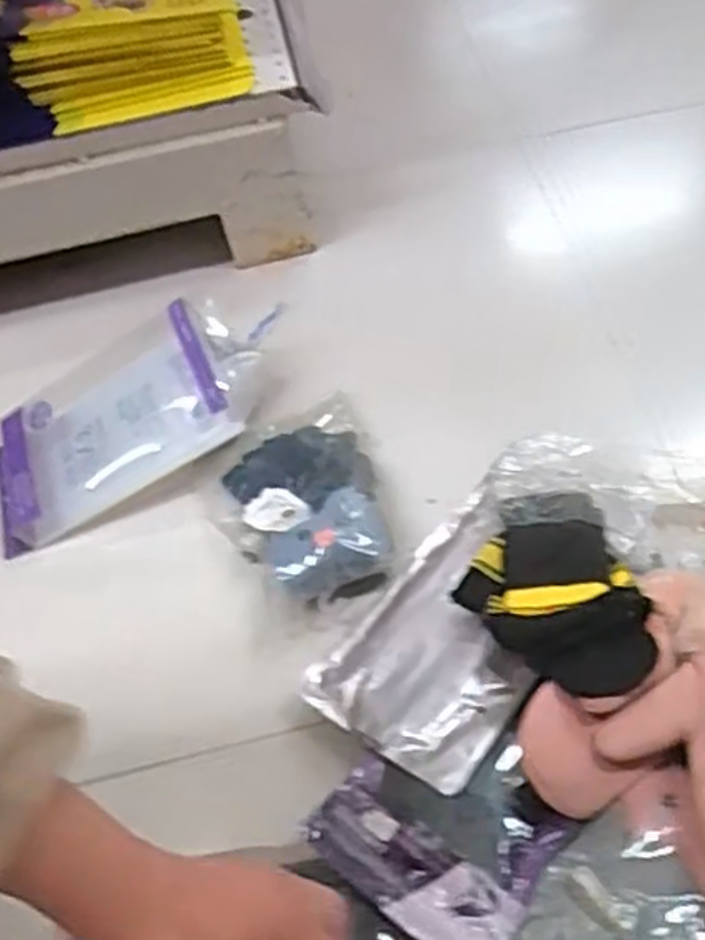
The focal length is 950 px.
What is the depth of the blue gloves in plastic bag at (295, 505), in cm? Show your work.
Opposite edges: (268, 429), (341, 602)
True size ~ 14.5 cm
Size in the image = sqrt((341 - 268)**2 + (602 - 429)**2) = 188 px
Distance = focal length * true size / size in the image = 950 * 14.5 / 188 = 73.3 cm
